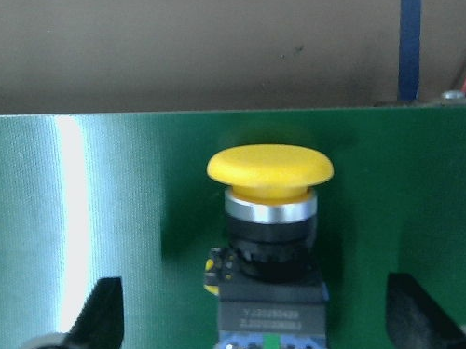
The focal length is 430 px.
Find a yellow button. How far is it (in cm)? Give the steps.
Location: (265, 173)
Edges: (208, 174), (333, 174)
Size in pixels = 333 − 208 = 125 px
Physical size ≈ 4.3 cm
Depth = focal length × physical size / size in pixels = 430 × 4.3 / 125 = 14.8 cm
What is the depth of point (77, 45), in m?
0.238
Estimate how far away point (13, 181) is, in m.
0.172
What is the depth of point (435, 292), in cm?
16.0
